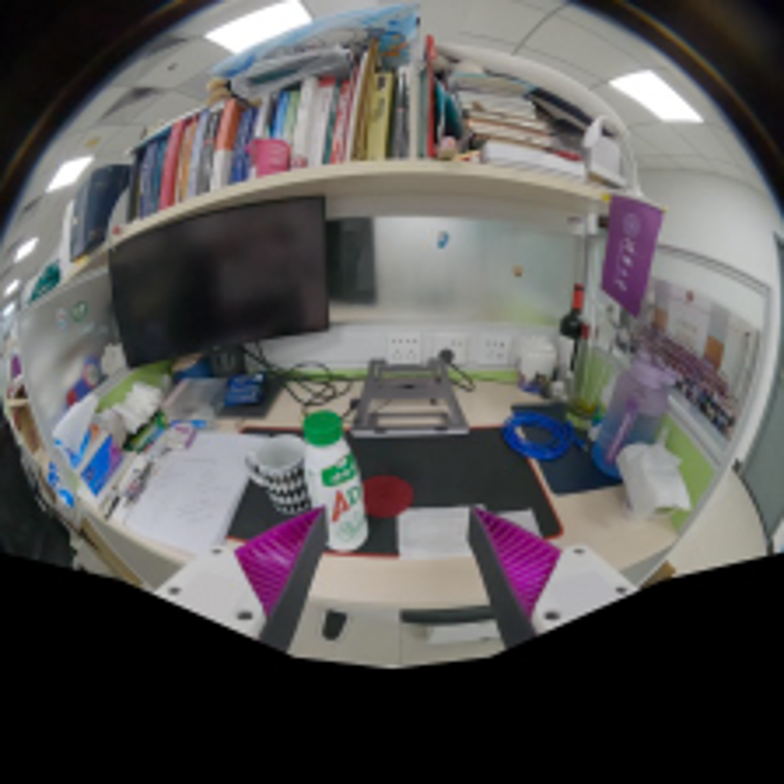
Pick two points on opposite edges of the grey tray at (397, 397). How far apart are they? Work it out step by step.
Physical span ~ 18.4 cm
Edge pixels: (362, 397), (453, 397)
Apparent span = 453 - 362 = 91 px
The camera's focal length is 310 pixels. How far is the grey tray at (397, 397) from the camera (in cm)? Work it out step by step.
Depth = focal length * physical span / apparent span = 310 * 18.4 / 91 = 62.7 cm
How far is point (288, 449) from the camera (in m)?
0.367
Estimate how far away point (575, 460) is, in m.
0.440
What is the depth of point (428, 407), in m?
0.599
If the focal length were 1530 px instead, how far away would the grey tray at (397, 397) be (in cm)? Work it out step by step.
Depth = focal length * physical span / apparent span = 1530 * 18.4 / 91 = 309.4 cm
